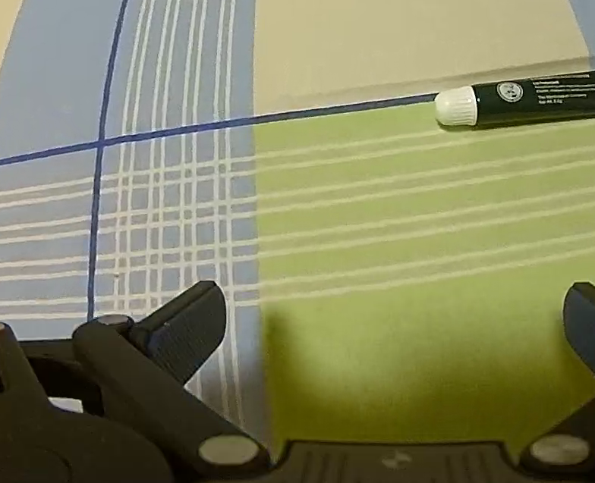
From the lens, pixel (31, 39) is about 27.4 centimeters away.
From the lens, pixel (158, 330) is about 10.7 centimeters away.
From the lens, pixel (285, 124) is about 22.8 centimeters away.
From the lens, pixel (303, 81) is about 23.3 centimeters away.
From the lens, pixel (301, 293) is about 20.6 centimeters away.
